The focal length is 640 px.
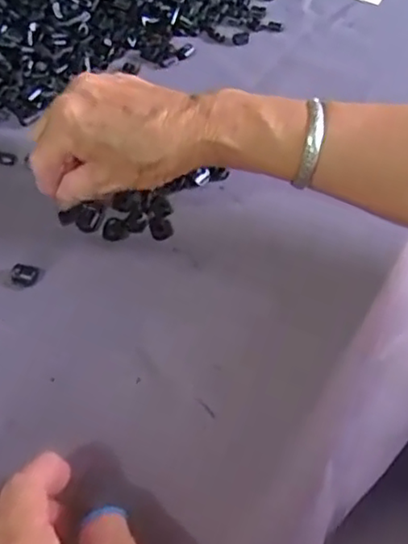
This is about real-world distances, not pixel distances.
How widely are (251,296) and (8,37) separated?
30.3 cm

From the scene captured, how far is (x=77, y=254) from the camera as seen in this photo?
0.425 m

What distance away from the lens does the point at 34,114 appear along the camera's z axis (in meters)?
0.494

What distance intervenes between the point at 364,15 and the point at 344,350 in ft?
1.124

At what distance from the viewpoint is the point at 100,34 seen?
1.774 ft

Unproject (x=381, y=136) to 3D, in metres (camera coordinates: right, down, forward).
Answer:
(0.100, -0.076, 0.346)

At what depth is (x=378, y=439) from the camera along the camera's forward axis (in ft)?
1.383

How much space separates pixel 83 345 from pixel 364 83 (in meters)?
0.340

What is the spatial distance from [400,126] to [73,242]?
0.220m

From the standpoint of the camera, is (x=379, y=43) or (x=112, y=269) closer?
(x=112, y=269)

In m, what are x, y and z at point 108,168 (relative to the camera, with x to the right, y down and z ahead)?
(-0.056, -0.063, 0.386)

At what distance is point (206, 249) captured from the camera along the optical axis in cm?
43.2

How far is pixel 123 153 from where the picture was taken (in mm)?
376

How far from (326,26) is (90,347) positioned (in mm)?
369

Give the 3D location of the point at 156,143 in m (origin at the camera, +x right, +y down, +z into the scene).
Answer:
(-0.027, -0.075, 0.368)

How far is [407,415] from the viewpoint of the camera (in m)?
0.425

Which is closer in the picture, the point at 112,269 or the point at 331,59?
the point at 112,269

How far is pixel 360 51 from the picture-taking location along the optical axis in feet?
1.867

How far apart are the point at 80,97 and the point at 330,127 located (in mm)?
147

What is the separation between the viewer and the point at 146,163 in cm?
37.3
